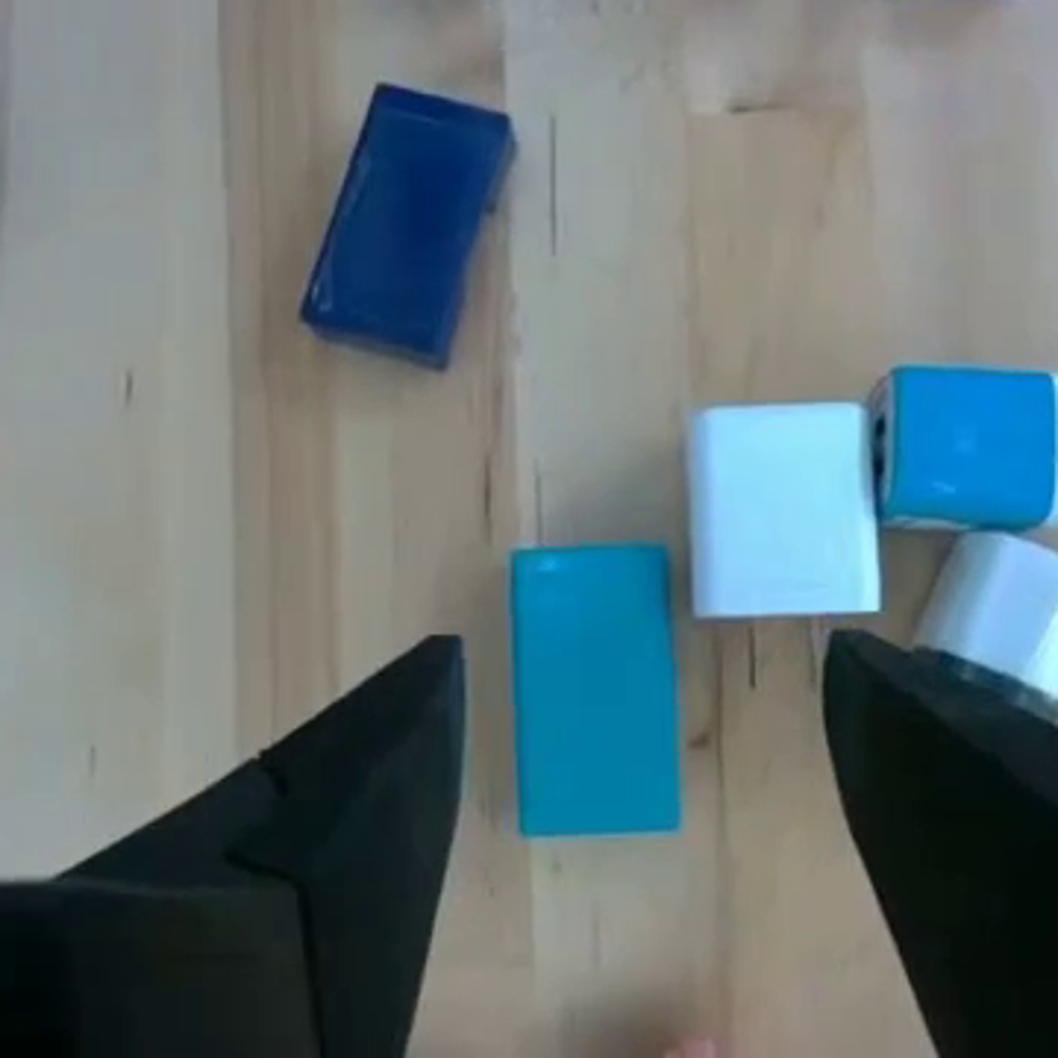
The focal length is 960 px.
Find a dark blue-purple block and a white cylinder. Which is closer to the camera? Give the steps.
Dark blue-purple block: at (407, 218), depth ≈ 22.6 cm
White cylinder: at (1018, 612), depth ≈ 19.2 cm
Depths: 19.2 < 22.6
Closer to the camera: white cylinder
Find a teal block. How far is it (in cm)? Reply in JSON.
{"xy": [598, 692], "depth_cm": 21.0}
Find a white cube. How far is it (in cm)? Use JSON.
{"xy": [780, 506], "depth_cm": 20.1}
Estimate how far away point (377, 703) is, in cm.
8.6
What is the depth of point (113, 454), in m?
0.241
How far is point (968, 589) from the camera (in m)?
0.197
